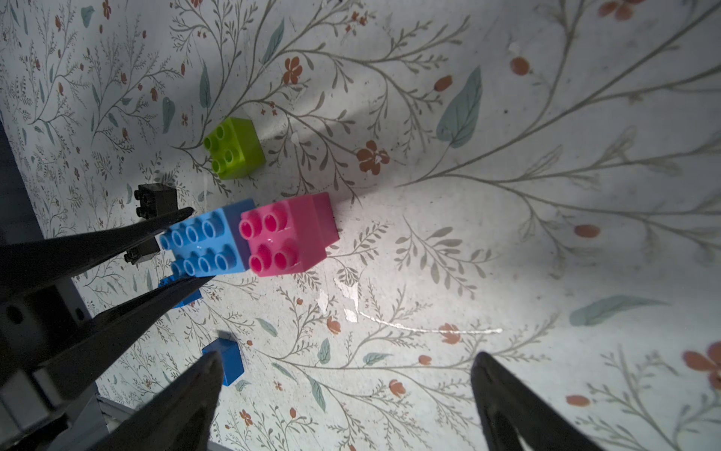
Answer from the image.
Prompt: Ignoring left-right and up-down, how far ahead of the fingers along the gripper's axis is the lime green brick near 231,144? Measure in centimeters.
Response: approximately 11.5cm

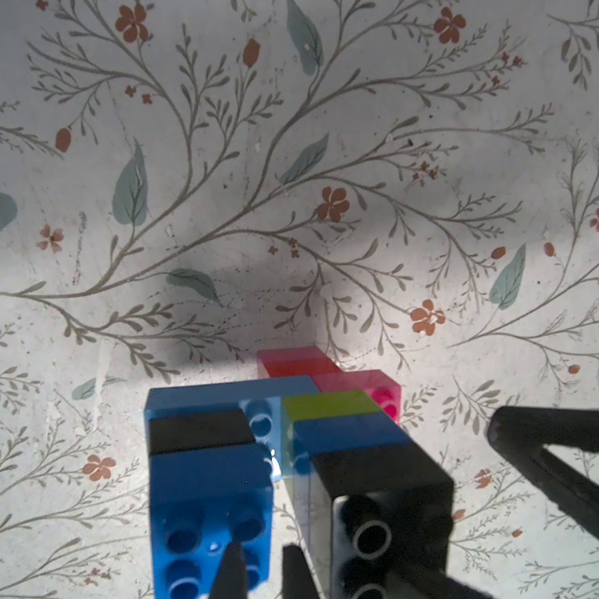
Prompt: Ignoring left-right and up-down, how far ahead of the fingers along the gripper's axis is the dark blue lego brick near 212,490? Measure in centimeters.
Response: approximately 1.4cm

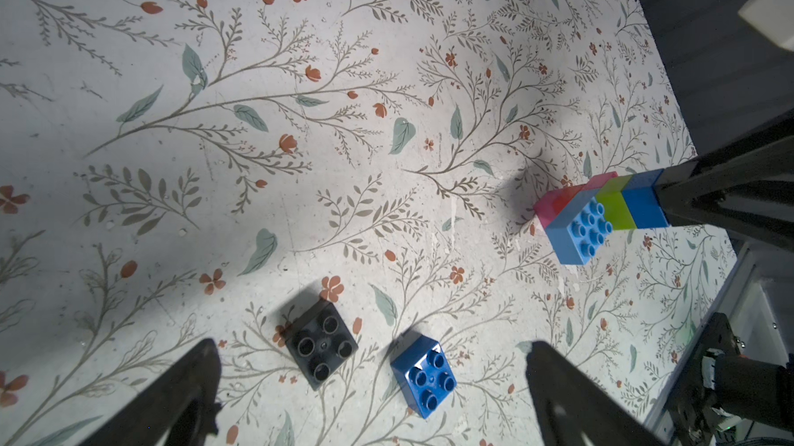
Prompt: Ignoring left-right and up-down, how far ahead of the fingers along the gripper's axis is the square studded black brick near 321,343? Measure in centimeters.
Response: approximately 5.0cm

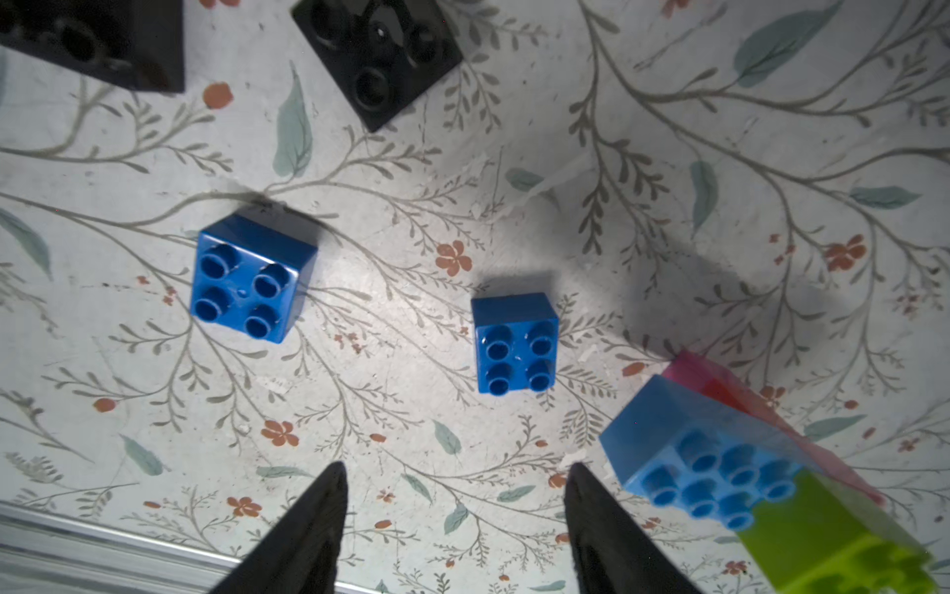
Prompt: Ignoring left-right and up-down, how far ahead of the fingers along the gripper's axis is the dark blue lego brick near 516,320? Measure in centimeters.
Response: approximately 4.4cm

